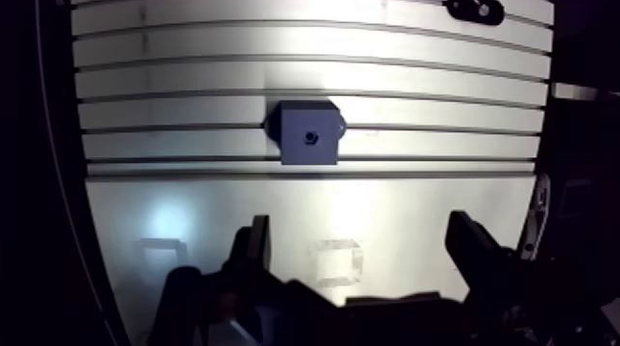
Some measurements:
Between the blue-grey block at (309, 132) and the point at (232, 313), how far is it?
14.7 in.
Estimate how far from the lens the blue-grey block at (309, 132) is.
18.9 in.
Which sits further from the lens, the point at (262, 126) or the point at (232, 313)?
The point at (262, 126).
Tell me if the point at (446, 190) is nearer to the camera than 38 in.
Yes.
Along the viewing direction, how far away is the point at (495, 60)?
20.8 in.
